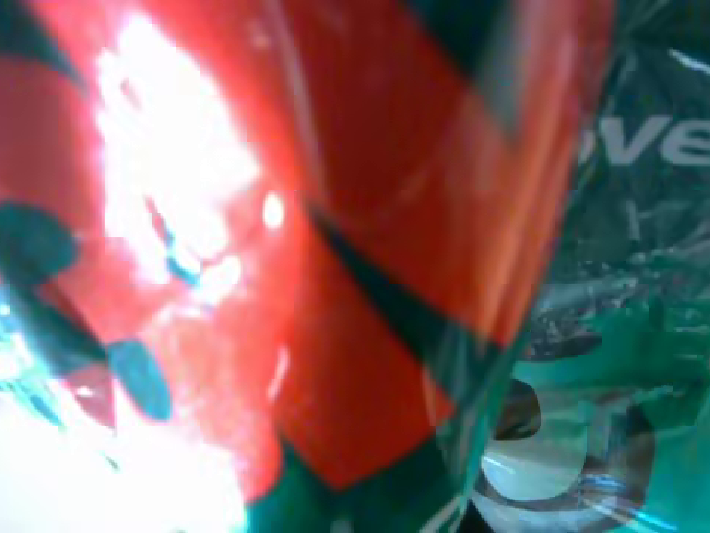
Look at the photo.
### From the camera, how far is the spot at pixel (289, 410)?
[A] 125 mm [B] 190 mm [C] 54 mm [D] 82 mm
[C]

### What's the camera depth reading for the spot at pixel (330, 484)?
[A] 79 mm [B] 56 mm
[B]

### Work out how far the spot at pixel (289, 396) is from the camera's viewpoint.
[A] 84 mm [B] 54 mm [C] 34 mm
[B]

